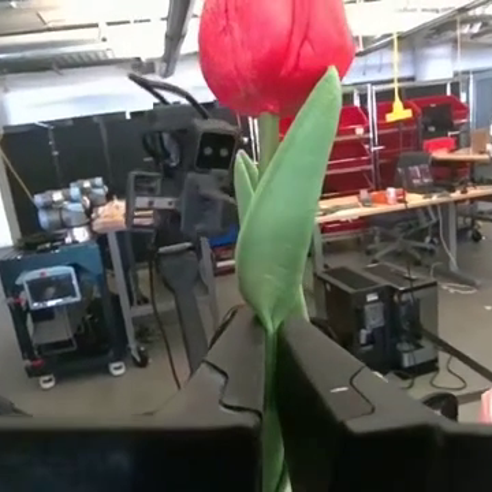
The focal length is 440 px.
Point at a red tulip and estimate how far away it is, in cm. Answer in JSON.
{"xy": [274, 41], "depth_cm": 9.4}
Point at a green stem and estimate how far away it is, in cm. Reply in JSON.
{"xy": [267, 120], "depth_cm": 10.6}
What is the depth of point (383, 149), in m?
4.396
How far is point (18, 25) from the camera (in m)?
4.006
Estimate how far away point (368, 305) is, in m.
2.318
